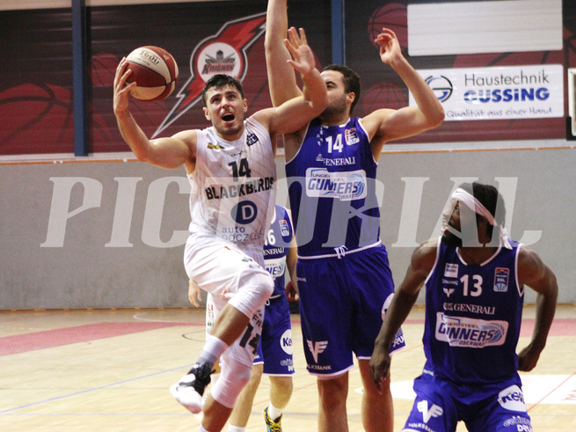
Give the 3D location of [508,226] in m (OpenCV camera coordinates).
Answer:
(4.29, 0.21, 29.67)

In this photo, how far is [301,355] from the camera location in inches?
765

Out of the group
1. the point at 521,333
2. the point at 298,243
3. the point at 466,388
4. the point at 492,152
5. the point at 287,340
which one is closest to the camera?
the point at 466,388

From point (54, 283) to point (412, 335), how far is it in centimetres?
1168

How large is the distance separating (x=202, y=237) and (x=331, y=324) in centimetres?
95

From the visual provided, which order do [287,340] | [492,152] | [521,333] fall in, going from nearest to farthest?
[287,340], [521,333], [492,152]

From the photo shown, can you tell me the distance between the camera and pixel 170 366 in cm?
1805

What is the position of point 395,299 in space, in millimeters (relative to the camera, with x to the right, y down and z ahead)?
(556, 433, 7904)

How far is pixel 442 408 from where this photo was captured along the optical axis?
24.0ft

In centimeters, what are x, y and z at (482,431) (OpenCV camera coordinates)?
(94, 104, 736)

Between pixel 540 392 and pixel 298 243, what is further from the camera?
pixel 540 392

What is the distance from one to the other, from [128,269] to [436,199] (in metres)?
6.69

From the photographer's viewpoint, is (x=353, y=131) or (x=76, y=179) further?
(x=76, y=179)

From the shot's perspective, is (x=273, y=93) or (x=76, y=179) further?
(x=76, y=179)

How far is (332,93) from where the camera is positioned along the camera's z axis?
9.81 m

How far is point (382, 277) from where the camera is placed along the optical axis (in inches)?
372

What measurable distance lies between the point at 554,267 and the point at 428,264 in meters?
22.0

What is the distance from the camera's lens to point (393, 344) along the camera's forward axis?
9.24m

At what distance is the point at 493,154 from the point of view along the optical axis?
97.0ft

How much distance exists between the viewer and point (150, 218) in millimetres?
31526

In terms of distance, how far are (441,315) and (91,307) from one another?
24.8 meters

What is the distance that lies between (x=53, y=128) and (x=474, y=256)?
88.1 ft

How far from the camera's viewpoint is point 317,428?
11.9 meters
